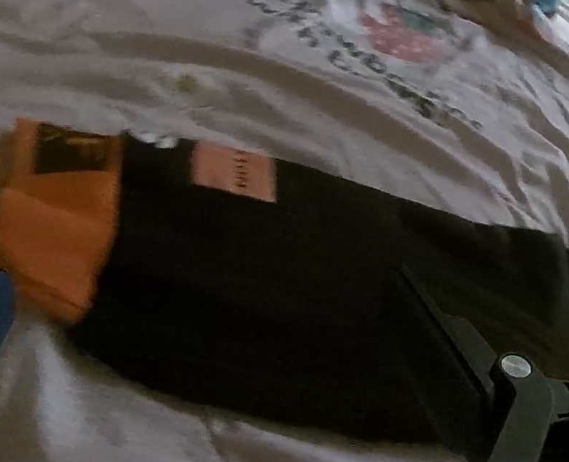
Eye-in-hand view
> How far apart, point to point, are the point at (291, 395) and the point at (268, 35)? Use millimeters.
approx. 231 mm
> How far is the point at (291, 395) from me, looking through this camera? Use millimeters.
approx. 172 mm
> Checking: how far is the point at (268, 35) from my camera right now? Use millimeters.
approx. 286 mm
